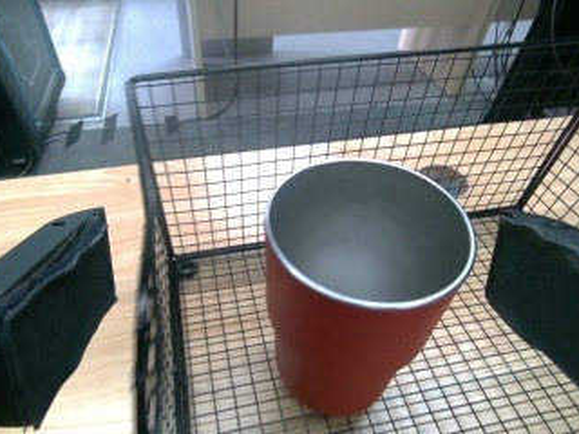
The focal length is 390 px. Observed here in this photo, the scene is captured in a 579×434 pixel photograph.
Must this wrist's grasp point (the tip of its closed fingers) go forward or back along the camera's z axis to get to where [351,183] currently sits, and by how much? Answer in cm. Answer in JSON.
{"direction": "forward", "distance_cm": 9.3}

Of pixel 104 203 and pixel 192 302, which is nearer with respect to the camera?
pixel 192 302

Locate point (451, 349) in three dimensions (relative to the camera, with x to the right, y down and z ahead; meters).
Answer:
(0.112, 0.092, 0.281)

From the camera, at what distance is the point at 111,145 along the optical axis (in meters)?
1.475

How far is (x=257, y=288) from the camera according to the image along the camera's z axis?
308 millimetres

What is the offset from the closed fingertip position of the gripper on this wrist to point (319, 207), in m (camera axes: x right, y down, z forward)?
(0.014, -0.007, 0.099)

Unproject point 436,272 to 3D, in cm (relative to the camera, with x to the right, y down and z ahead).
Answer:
(6.8, 2.6, 18.8)

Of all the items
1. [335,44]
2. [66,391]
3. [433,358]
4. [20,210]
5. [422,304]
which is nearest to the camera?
[422,304]

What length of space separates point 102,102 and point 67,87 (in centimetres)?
22.9

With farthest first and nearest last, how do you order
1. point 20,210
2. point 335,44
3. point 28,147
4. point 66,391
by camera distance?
point 335,44
point 28,147
point 20,210
point 66,391

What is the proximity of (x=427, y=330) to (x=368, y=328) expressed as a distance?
30 millimetres

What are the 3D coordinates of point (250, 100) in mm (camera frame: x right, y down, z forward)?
(-162, -479, 1604)

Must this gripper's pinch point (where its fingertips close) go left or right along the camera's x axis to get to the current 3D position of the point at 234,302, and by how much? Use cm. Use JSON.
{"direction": "left", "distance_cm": 4.3}

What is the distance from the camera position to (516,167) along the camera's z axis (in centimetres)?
44.0

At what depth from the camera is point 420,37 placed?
6.658ft

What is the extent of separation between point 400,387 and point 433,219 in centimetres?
13.1

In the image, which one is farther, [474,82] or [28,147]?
[474,82]

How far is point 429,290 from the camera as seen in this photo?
192 millimetres

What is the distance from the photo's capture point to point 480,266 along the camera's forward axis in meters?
0.337

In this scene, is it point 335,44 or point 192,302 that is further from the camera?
point 335,44

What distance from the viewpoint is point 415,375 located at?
266mm

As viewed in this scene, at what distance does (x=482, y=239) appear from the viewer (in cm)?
36.0

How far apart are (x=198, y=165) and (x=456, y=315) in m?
0.280

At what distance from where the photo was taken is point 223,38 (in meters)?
1.439

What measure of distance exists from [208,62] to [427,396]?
5.158 feet

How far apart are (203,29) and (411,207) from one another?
142.8cm

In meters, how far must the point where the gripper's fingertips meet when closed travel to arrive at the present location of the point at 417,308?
0.058
